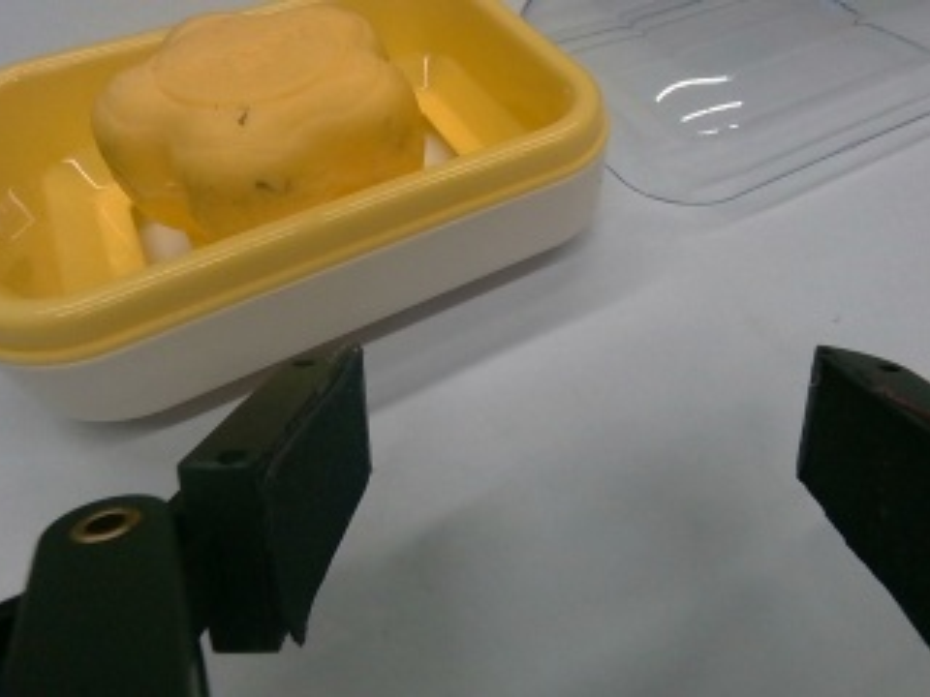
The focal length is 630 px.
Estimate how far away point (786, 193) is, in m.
0.171
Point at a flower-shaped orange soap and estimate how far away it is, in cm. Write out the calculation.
Position in the image: (257, 108)
Edges: (107, 165), (393, 64)
Size in the image = sqrt((393 - 107)^2 + (165 - 64)^2) = 303 px
True size: about 6.0 cm
Depth = focal length * true size / size in the image = 630 * 6.0 / 303 = 12.5 cm
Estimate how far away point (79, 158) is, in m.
0.156
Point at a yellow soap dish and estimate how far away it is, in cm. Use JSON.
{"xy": [268, 254], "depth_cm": 11.0}
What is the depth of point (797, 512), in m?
0.117
